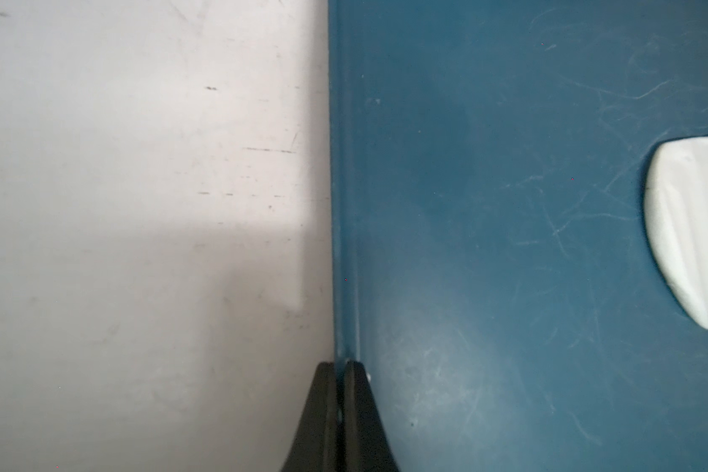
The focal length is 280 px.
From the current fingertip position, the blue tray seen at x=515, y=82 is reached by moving 69 mm right, 80 mm up and 63 mm forward.
